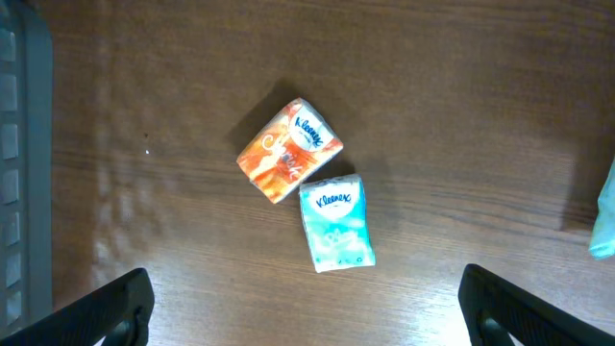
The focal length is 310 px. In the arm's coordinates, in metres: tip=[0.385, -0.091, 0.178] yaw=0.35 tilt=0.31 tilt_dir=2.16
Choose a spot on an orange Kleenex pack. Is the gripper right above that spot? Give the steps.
Orange Kleenex pack: at (295, 144)
Where the gripper would land: (322, 184)
Gap right in the picture ~ -0.023 m
Gap up in the picture ~ 0.032 m
Picture right, in the arm's axes = (cos(yaw), sin(yaw)) = (cos(0.35), sin(0.35)) = (0.939, 0.343)
Picture up, in the arm's axes = (-sin(yaw), cos(yaw)) = (-0.343, 0.939)
Move = gap right * picture right + gap up * picture up = -0.023 * (0.939, 0.343) + 0.032 * (-0.343, 0.939) = (-0.033, 0.022) m
New position = tip + move = (0.385, -0.091) + (-0.033, 0.022) = (0.352, -0.069) m
Distance to move = sqrt((-0.033)**2 + 0.022**2) = 0.040 m
Lined up (within 0.02 m)? 0.040 >= 0.02, so no
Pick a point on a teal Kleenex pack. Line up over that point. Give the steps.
Teal Kleenex pack: at (332, 197)
Where the gripper would land: (322, 184)
Gap right in the picture ~ 0.008 m
Gap up in the picture ~ -0.010 m
Picture right, in the arm's axes = (cos(yaw), sin(yaw)) = (cos(0.35), sin(0.35)) = (0.939, 0.343)
Picture up, in the arm's axes = (-sin(yaw), cos(yaw)) = (-0.343, 0.939)
Move = gap right * picture right + gap up * picture up = 0.008 * (0.939, 0.343) + (-0.010) * (-0.343, 0.939) = (0.011, -0.007) m
New position = tip + move = (0.385, -0.091) + (0.011, -0.007) = (0.396, -0.098) m
Distance to move = sqrt(0.011**2 + (-0.007)**2) = 0.013 m
Lined up before moving (within 0.02 m)? 0.013 < 0.02, so yes
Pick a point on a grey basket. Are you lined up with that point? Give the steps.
Grey basket: at (26, 62)
Where the gripper would land: (322, 184)
Gap right in the picture ~ -0.248 m
Gap up in the picture ~ 0.097 m
Picture right, in the arm's axes = (cos(yaw), sin(yaw)) = (cos(0.35), sin(0.35)) = (0.939, 0.343)
Picture up, in the arm's axes = (-sin(yaw), cos(yaw)) = (-0.343, 0.939)
Move = gap right * picture right + gap up * picture up = -0.248 * (0.939, 0.343) + 0.097 * (-0.343, 0.939) = (-0.266, 0.006) m
New position = tip + move = (0.385, -0.091) + (-0.266, 0.006) = (0.119, -0.085) m
Distance to move = sqrt((-0.266)**2 + 0.006**2) = 0.266 m
Lined up (within 0.02 m)? 0.266 >= 0.02, so no
